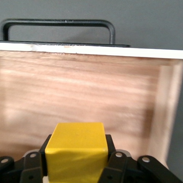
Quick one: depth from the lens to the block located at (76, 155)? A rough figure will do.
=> 110 millimetres
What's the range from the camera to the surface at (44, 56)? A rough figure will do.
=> 210 millimetres
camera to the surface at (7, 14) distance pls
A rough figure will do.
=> 328 millimetres
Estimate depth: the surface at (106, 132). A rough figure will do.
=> 273 millimetres
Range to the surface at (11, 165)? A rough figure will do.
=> 107 millimetres
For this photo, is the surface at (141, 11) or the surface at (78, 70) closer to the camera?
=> the surface at (78, 70)
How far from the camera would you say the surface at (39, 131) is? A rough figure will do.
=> 280 millimetres
